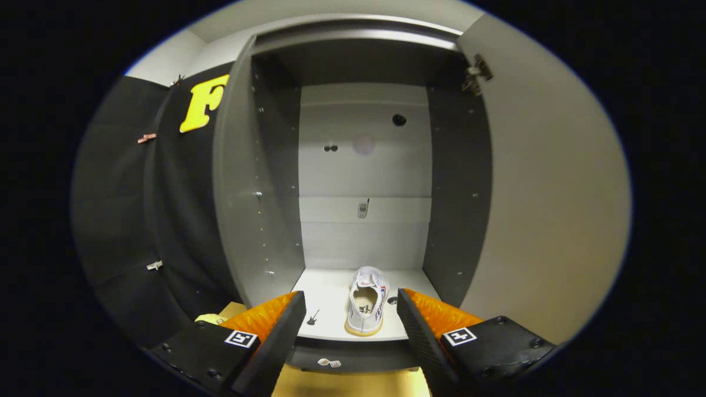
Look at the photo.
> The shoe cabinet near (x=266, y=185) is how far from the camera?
Approx. 31.6 centimetres.
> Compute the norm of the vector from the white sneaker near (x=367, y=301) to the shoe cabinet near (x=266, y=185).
Approx. 32.6 centimetres.
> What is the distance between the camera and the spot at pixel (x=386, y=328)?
Approx. 26.5 centimetres.
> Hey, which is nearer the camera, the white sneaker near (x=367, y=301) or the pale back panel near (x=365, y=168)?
The white sneaker.
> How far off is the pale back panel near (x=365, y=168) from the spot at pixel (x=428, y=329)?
Approx. 44.5 centimetres.
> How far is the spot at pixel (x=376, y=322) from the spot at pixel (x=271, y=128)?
Approx. 45.4 centimetres.
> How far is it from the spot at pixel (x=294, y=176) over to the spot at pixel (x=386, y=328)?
Approx. 43.6 centimetres.
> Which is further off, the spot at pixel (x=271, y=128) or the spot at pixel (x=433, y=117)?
The spot at pixel (x=433, y=117).
